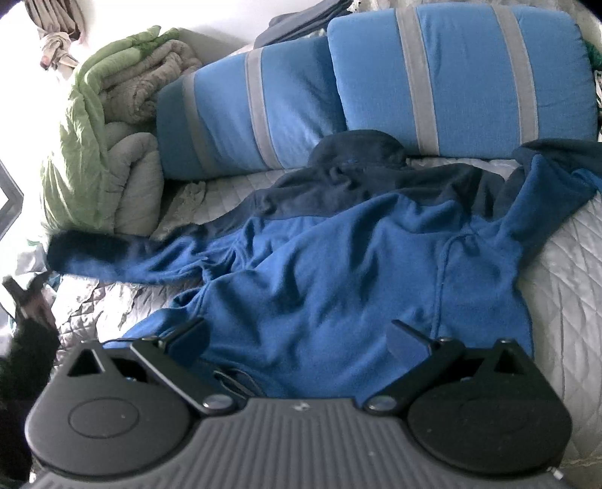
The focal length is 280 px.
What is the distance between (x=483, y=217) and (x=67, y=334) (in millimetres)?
1047

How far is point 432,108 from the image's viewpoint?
0.44 m

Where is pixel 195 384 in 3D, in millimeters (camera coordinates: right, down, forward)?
(-27, 33, 64)

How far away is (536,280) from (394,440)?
361 millimetres

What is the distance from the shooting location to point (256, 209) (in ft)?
1.85

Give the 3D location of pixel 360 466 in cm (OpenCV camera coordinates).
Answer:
(1.0, 3.6, 3.8)

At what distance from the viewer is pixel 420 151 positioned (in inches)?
20.21

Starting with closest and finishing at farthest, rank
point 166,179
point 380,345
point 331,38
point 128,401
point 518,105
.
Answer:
1. point 128,401
2. point 380,345
3. point 518,105
4. point 331,38
5. point 166,179

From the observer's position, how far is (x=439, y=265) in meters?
0.31

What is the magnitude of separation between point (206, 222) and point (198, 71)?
434 millimetres

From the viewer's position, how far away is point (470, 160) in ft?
1.52

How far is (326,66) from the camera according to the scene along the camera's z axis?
1.691ft

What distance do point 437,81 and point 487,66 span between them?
0.11m

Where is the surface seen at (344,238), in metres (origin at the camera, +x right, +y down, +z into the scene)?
(0.059, -0.026, 0.384)

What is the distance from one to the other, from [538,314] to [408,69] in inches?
18.36

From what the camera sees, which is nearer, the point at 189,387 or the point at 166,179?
the point at 189,387

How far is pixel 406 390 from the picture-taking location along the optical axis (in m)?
0.06

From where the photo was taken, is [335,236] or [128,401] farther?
[335,236]

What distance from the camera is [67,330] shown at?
60.8 centimetres

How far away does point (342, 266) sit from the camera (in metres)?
0.37

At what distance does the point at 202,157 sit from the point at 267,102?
257mm

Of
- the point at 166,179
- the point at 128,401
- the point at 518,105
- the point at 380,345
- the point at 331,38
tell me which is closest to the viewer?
the point at 128,401
